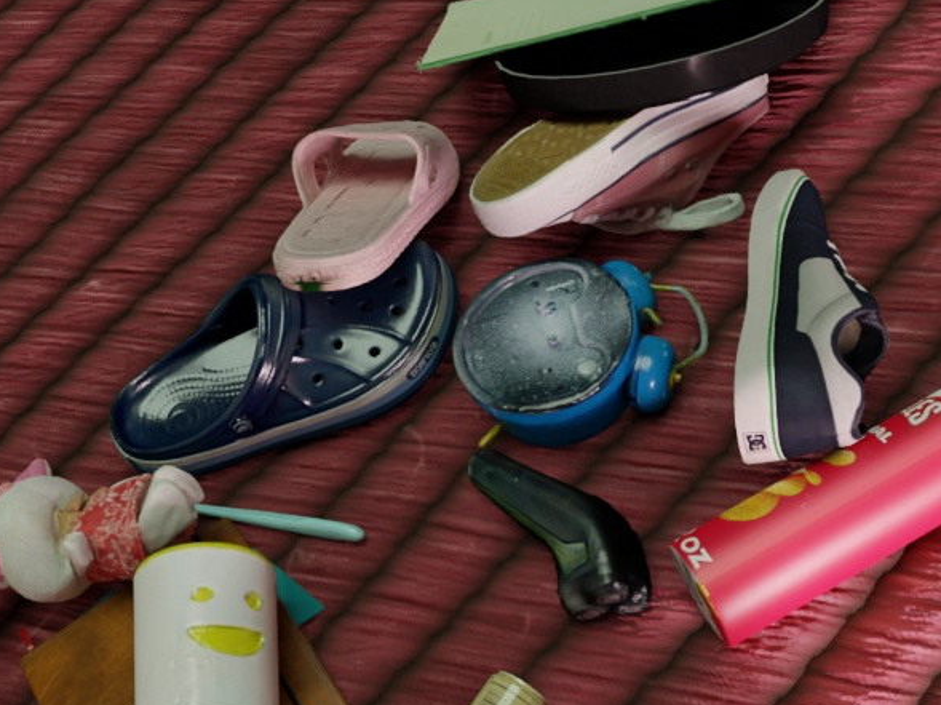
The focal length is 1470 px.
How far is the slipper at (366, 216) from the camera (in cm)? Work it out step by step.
Edge pixels: (292, 175), (459, 175)
True size across the view ≈ 11.1 cm
Size in pixels = 459 - 292 = 167 px
Distance from the camera = focal length · true size / size in pixels = 1470 · 11.1 / 167 = 97.7 cm
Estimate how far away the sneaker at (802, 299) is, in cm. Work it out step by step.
Edge pixels: (802, 171), (772, 463)
True size across the view ≈ 17.3 cm
Size in pixels = √((802 - 772)² + (463 - 171)²) = 294 px
Distance from the camera = focal length · true size / size in pixels = 1470 · 17.3 / 294 = 86.5 cm
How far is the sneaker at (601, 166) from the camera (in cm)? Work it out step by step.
Edge pixels: (477, 173), (764, 115)
True size across the view ≈ 19.3 cm
Size in pixels = √((764 - 477)² + (173 - 115)²) = 293 px
Distance from the camera = focal length · true size / size in pixels = 1470 · 19.3 / 293 = 96.8 cm
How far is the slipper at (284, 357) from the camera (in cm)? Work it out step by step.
Edge pixels: (110, 414), (458, 304)
True size across the view ≈ 23.9 cm
Size in pixels = √((458 - 110)² + (414 - 304)²) = 365 px
Distance from the camera = focal length · true size / size in pixels = 1470 · 23.9 / 365 = 96.3 cm
